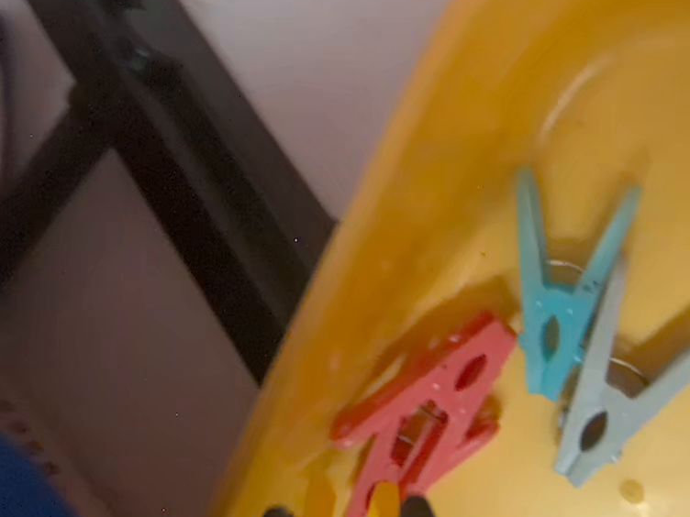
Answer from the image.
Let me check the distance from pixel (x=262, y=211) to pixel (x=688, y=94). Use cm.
11.6
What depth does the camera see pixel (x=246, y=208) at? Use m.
0.182
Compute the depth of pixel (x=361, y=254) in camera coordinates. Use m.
0.133
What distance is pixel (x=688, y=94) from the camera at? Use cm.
14.8
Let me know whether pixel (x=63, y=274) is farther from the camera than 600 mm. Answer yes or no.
No.
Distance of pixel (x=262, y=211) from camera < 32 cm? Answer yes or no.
Yes.
